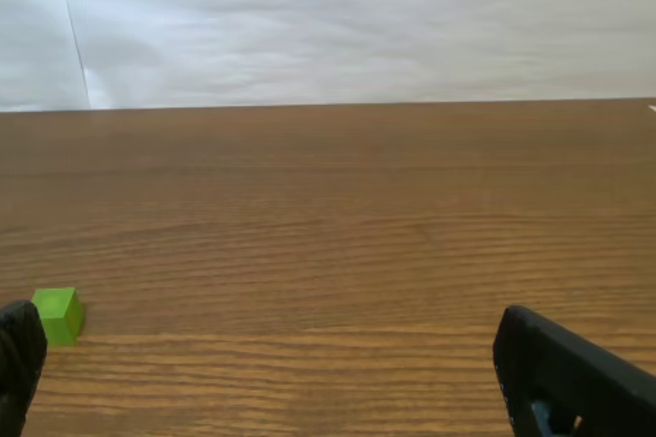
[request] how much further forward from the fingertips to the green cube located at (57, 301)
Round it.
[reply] 16 centimetres.
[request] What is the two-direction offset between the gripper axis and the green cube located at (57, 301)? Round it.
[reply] Left by 14 centimetres; down by 14 centimetres.
